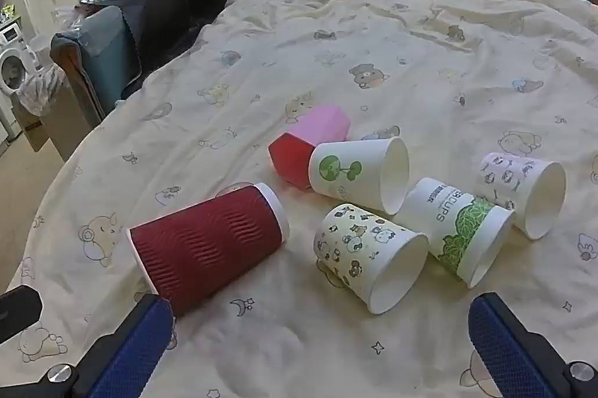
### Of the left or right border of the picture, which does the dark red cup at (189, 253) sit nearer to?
left

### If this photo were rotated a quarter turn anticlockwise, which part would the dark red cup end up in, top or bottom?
bottom

